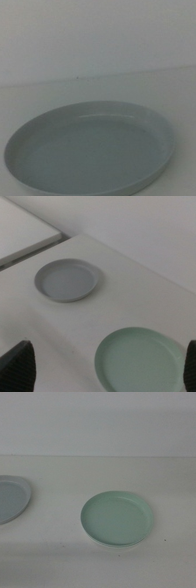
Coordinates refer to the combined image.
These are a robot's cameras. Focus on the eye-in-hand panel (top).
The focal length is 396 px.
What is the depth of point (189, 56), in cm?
59.3
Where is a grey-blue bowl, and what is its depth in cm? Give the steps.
Position in the image: (92, 151)
Endpoints: (7, 167), (174, 139)
Size in the image = √((174 - 7)² + (167 - 139)²) = 169 px
Actual size ≈ 17.9 cm
Depth = focal length × actual size / size in the image = 396 × 17.9 / 169 = 41.9 cm
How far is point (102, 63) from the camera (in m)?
0.596
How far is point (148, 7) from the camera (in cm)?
55.2
